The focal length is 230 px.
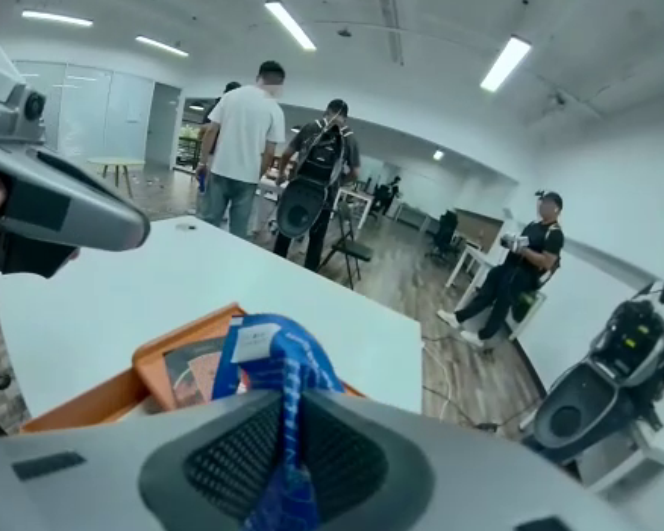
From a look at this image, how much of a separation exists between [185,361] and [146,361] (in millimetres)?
37

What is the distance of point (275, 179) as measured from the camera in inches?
90.30

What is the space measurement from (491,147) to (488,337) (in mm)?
3096

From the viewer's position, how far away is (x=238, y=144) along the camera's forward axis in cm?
133.4

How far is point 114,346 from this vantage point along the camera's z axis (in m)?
0.201

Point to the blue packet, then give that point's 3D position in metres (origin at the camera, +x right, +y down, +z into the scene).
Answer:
[281,357], at (-0.023, 0.043, 0.099)

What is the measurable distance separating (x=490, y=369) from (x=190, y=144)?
683.8 cm

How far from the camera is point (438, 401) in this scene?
4.369 ft

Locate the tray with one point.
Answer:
(79, 410)

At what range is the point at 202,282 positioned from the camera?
393mm

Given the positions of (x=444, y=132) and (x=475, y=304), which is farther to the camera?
(x=444, y=132)

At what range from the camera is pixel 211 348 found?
0.194 m

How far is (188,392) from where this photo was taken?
0.144m

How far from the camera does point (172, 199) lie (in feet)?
9.752

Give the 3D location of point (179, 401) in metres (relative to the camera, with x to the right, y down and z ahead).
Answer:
(-0.115, 0.106, 0.136)

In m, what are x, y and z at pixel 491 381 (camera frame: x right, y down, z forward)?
(1.414, 0.966, 1.687)

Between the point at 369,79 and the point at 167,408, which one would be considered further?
the point at 369,79

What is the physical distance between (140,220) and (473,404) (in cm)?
199.0

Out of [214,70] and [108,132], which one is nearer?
[108,132]
